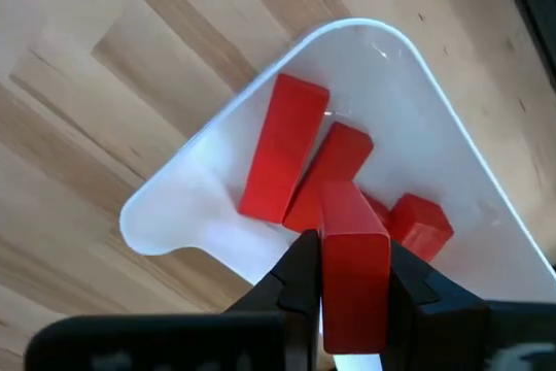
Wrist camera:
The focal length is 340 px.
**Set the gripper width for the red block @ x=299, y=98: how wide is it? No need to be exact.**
29 mm.

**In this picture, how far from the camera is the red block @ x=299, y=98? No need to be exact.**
176 mm.

